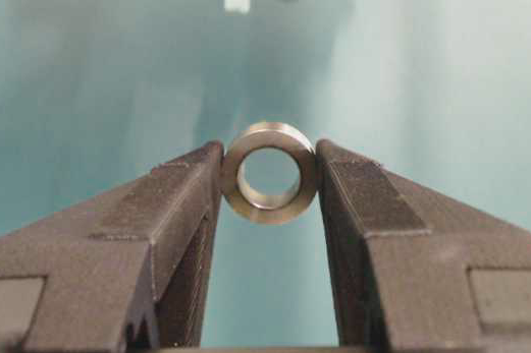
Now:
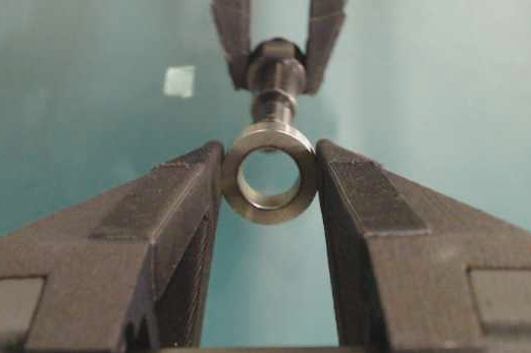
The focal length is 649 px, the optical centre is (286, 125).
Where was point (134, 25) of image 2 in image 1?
out of view
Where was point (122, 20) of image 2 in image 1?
out of view
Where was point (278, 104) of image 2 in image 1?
out of view
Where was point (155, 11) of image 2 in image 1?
out of view
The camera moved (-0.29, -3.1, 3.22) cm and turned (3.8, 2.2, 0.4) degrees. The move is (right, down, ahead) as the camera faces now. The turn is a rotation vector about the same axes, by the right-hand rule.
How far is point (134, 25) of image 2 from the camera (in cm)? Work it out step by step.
Match in image 1: out of view, so can't triangulate
Estimated depth: about 24.9 cm
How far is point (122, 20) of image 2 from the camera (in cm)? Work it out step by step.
Match in image 1: out of view, so can't triangulate
Estimated depth: about 25.0 cm
